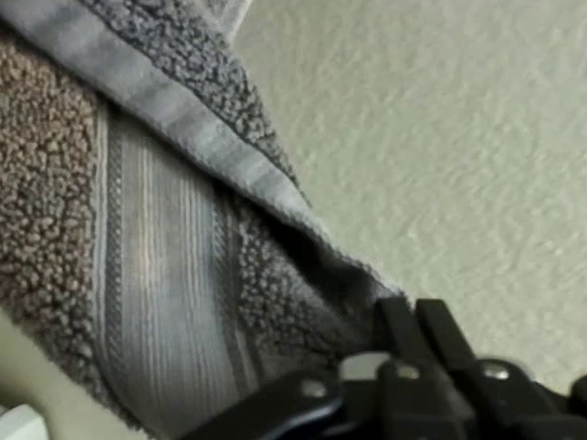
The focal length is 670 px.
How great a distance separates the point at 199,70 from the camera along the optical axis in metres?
0.159

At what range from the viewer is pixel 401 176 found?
470mm

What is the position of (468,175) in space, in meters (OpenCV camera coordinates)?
(0.116, -0.029, 0.446)

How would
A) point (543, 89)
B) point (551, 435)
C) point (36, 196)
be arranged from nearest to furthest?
point (551, 435)
point (36, 196)
point (543, 89)

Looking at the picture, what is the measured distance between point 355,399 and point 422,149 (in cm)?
34.8

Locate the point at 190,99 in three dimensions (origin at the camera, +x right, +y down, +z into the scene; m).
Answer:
(-0.024, -0.028, 0.158)

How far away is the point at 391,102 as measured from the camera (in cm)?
45.4

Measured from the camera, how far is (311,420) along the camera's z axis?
0.111 metres

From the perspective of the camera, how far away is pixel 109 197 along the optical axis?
0.514 ft

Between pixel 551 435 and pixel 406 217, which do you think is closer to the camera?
pixel 551 435

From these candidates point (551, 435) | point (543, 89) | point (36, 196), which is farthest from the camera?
point (543, 89)

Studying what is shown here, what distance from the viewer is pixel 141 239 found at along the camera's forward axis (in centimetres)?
15.8

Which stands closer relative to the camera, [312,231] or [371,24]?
[312,231]

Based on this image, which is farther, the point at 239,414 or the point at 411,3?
the point at 411,3

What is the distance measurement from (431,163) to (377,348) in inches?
12.44

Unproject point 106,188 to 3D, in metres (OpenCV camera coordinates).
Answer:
(-0.044, -0.007, 0.157)

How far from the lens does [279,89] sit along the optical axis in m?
0.496

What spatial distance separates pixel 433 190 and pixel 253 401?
36.6cm

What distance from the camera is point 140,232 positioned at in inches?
6.23

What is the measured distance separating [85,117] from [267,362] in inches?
2.84

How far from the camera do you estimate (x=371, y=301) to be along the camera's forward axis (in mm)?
161

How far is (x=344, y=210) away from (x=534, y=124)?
0.487 ft
